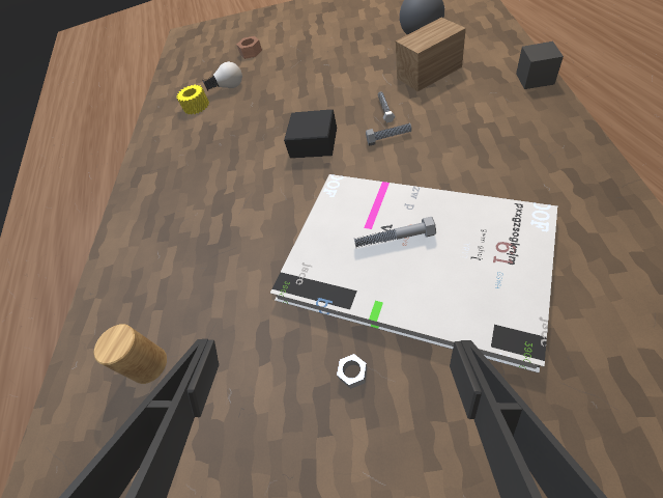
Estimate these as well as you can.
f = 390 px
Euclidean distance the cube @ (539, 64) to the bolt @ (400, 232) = 216 millimetres
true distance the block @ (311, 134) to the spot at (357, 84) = 112 millimetres
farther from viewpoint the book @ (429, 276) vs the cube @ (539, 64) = The cube
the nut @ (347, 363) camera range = 235 millimetres
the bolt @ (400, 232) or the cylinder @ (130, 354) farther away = The bolt
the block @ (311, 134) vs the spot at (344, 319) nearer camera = The spot at (344, 319)
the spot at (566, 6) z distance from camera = 427 millimetres
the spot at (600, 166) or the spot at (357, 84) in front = The spot at (600, 166)
